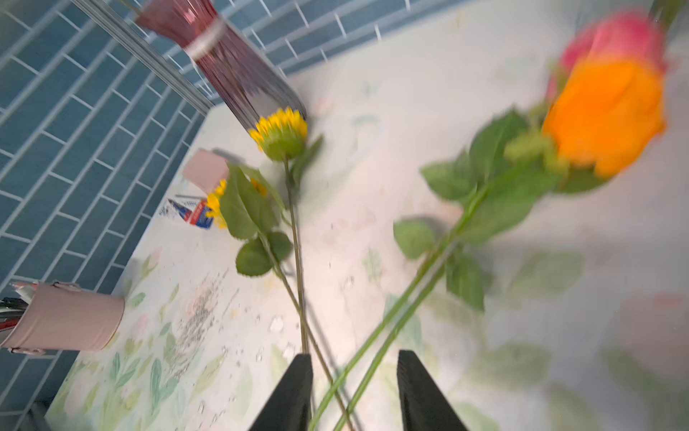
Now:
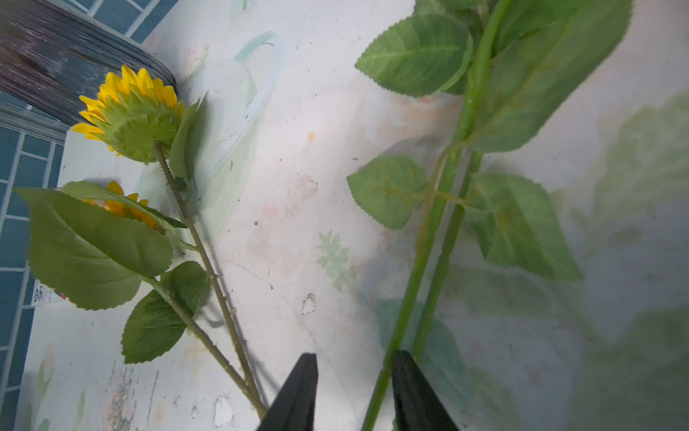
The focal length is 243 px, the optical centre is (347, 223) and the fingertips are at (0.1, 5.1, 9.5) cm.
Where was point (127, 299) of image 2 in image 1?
[248, 238]
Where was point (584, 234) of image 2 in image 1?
[498, 298]
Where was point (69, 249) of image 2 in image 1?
[234, 201]
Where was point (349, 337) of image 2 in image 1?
[366, 307]
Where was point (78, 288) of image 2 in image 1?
[231, 223]
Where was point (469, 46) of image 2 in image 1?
[474, 189]
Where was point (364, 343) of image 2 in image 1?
[373, 312]
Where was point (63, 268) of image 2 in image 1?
[229, 210]
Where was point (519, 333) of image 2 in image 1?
[452, 333]
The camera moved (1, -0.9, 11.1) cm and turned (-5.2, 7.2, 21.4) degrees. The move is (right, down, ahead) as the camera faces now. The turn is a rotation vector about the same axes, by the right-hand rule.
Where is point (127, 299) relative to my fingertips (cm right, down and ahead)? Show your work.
In image 1: (248, 238)
Lens distortion: small
With the camera's turn undone = (248, 238) rotated by (5.2, -7.2, -21.4) degrees = (221, 259)
Parallax in x = 221 - 127 = 94 px
Pixels from centre = 221 - 347 = -126 px
Depth = (focal length * move right - pixels from centre * move ahead) / parallax = (243 * 1 - (-126) * 11.1) / 94 = (243 - (-1398.6)) / 94 = 1641.6 / 94 = 17.5 cm
Right of the camera: about -16.0 cm
Down from the camera: about 5.1 cm
From the fingertips = (right, down, depth) - fingertips = (-16.0, 5.1, 17.5) - (0.1, 5.1, 9.5) = (-16.1, 0.0, 8.0) cm
If I closed now, would that point be between the fingertips? no
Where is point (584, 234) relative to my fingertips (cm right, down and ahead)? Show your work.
In image 1: (498, 298)
Lens distortion: small
With the camera's turn undone = (498, 298) rotated by (5.2, -7.2, -21.4) degrees = (469, 221)
Parallax in x = 469 - 584 = -115 px
Pixels from centre = 469 - 347 = 122 px
Depth = (focal length * move right - pixels from centre * move ahead) / parallax = (243 * 1 - 122 * 11.1) / (-115) = (243 - 1354.2) / (-115) = -1111.2 / (-115) = 9.7 cm
Right of the camera = (x - centre x) * depth / focal length = (584 - 347) * 9.7 / 243 = 9.5 cm
Down from the camera = (y - centre y) * depth / focal length = (234 - 223) * 9.7 / 243 = 0.4 cm
From the fingertips = (right, down, depth) - fingertips = (9.5, 0.4, 9.7) - (0.1, 5.1, 9.5) = (9.4, -4.7, 0.2) cm
If I closed now, would that point be between the fingertips? no
